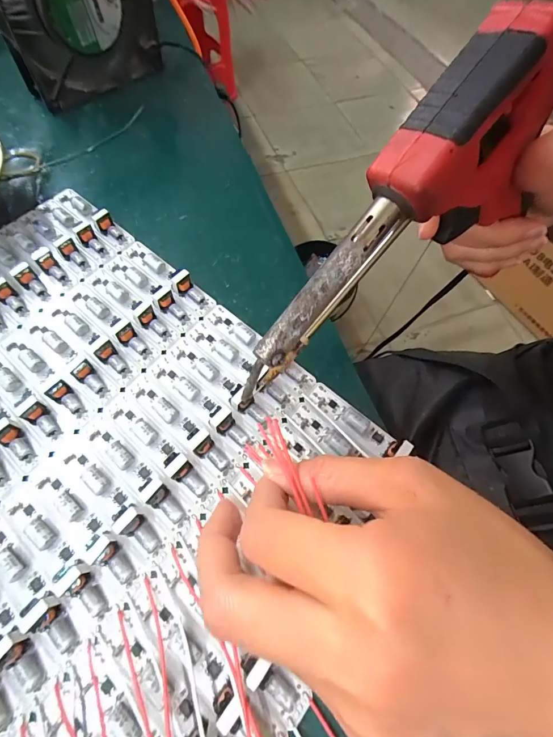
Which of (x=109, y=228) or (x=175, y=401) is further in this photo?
(x=109, y=228)

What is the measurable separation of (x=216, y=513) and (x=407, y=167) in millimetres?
154

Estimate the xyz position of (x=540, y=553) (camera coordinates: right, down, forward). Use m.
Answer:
(0.081, 0.057, 0.127)

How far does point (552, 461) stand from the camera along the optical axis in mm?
287

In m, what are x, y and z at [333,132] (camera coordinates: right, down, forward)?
(0.226, -0.963, 1.426)

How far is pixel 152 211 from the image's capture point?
0.818 ft

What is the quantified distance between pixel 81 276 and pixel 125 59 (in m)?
0.23

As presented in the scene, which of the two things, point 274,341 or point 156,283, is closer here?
point 274,341

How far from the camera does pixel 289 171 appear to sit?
4.276 feet

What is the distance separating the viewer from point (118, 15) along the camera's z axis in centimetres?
27.1

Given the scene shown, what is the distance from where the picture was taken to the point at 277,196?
4.087 feet

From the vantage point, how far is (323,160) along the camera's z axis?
135.4 centimetres

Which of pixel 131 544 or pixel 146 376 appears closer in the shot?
pixel 131 544

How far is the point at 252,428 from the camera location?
190 mm

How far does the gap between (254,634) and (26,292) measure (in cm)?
21.5

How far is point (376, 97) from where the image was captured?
1460mm

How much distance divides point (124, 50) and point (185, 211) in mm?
187

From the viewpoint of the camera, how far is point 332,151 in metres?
1.39

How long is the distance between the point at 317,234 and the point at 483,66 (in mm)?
1091

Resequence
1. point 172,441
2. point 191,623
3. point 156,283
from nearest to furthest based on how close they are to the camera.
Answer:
point 191,623 < point 172,441 < point 156,283

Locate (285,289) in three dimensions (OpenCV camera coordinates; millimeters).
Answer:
(4, -52, 233)

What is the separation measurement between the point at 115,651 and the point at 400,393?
0.29m

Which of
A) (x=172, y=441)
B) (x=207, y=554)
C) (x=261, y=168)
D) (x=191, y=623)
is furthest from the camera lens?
(x=261, y=168)
